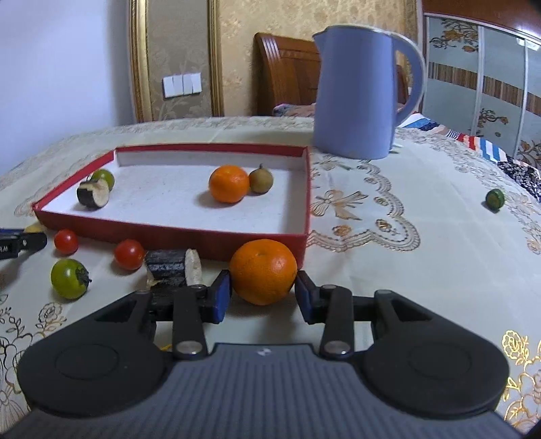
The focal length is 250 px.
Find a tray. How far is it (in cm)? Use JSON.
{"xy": [160, 205], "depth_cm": 27.4}
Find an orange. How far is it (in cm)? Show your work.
Location: (263, 265)
Opposite edges: (231, 278), (296, 265)
Span in the image = sqrt((296 - 231)^2 + (278 - 265)^2) = 66 px
True span ≈ 3.7 cm
Depth = focal length * true span / span in the image = 250 * 3.7 / 66 = 14.0 cm
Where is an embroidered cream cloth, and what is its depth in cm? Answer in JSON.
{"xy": [404, 223], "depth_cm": 23.9}
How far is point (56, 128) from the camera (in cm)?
74.8
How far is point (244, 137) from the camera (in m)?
0.49
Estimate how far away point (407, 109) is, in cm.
38.0
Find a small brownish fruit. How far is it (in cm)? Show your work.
Location: (262, 180)
Opposite edges: (251, 189), (269, 171)
Span in the image = sqrt((269 - 251)^2 + (189 - 171)^2) = 25 px
True span ≈ 2.9 cm
Depth = focal length * true span / span in the image = 250 * 2.9 / 25 = 29.0 cm
